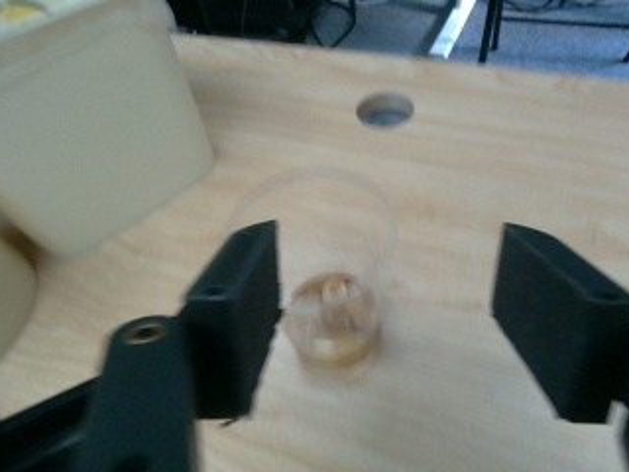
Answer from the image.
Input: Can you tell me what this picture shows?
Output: A robot gripper's dark fingers are open around a clear cup on a wooden surface, with cream-coloured containers off to the left.
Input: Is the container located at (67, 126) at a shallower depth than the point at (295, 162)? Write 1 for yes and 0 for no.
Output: 1
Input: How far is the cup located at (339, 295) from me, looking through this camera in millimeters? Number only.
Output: 239
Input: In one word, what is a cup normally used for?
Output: Drinking
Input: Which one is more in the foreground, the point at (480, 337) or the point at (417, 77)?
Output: point at (480, 337)
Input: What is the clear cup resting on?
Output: The clear cup is resting on a light wooden table.
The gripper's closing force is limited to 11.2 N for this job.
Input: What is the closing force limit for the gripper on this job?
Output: 11.2 N
